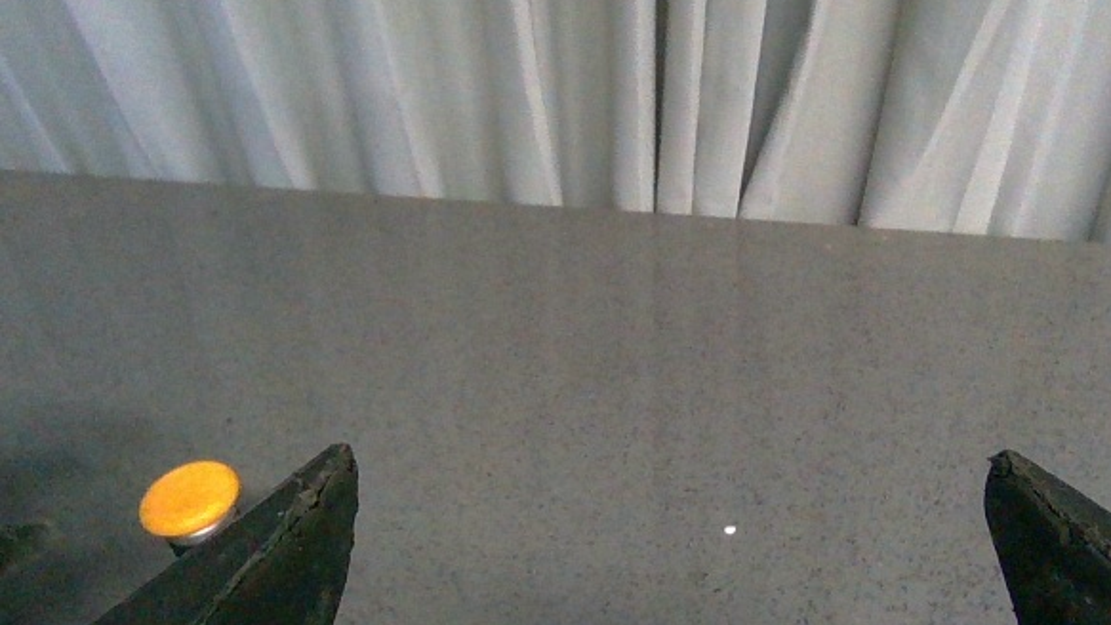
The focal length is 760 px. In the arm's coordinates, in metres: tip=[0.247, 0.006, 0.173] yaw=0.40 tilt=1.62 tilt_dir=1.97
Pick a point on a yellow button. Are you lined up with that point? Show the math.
Yellow button: pixel (193, 496)
Going straight down, the gripper lands: below the image
Error right in the image ≈ -0.185 m
Error up in the image ≈ 0.163 m
Image right, in the arm's axes = (cos(yaw), sin(yaw)) = (cos(0.40), sin(0.40)) = (0.921, 0.389)
Image up, in the arm's axes = (-sin(yaw), cos(yaw)) = (-0.389, 0.921)
Move = error right · image right + error up · image up = -0.185 · (0.921, 0.389) + 0.163 · (-0.389, 0.921) = (-0.234, 0.078) m
Target = tip + move = (0.247, 0.006) + (-0.234, 0.078) = (0.013, 0.084) m
Distance to move = √((-0.234)² + 0.078²) = 0.247 m
Lined up (within 0.02 m)? 0.247 ≥ 0.02, so no
